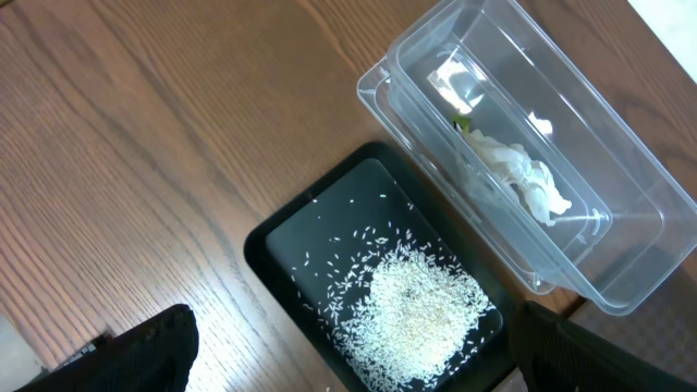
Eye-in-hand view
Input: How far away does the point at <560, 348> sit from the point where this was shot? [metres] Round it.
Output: 0.07
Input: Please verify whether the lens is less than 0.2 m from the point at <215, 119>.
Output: No.
